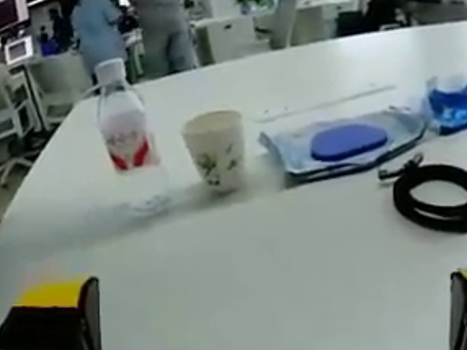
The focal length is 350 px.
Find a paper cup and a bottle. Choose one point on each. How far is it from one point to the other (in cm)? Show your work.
Paper cup: at (214, 138), depth ≈ 36.6 cm
Bottle: at (126, 131), depth ≈ 33.6 cm
Offset across the image ≈ 8.9 cm
Depth offset = 36.6 − 33.6 = 3.0 cm
Total distance = √(offset across the image² + depth offset²) = √(8.9² + 3.0²) = 9.4 cm
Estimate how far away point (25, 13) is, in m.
2.561
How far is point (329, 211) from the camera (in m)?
0.338
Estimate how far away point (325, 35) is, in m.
3.347
